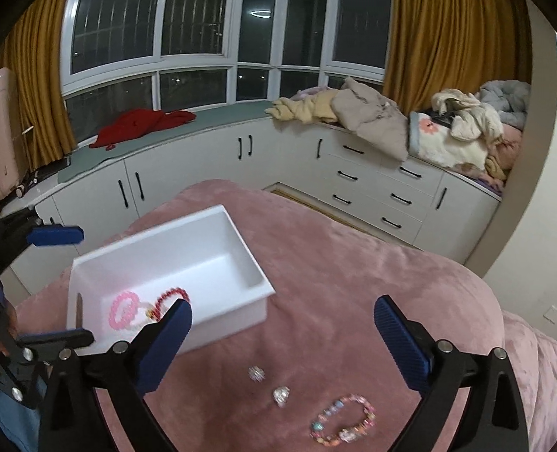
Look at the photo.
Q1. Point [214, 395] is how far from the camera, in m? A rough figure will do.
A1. ~0.23 m

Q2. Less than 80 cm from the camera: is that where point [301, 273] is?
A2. Yes

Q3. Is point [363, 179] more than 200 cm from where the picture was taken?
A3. No

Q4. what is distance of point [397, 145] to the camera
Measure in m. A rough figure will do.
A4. ~1.00 m

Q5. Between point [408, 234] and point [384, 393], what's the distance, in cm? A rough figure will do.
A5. ~123 cm

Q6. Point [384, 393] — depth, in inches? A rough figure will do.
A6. ~8 in

